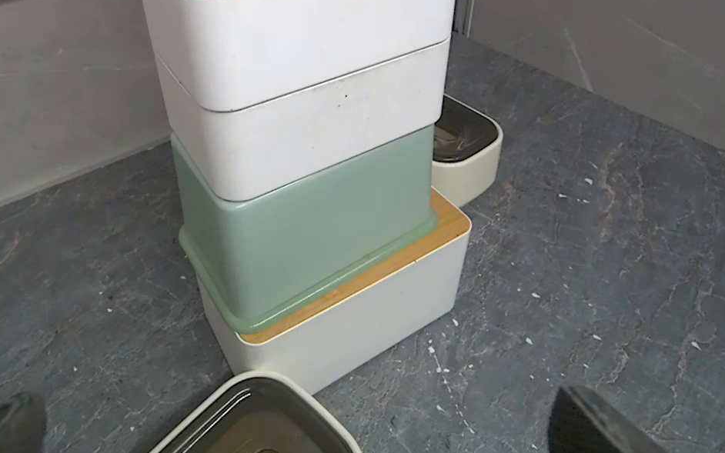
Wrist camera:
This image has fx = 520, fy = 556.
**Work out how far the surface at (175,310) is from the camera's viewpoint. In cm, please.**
48.4 centimeters

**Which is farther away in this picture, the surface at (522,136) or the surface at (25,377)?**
the surface at (522,136)

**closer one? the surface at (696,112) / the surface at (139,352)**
the surface at (139,352)

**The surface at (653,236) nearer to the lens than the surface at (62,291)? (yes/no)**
no

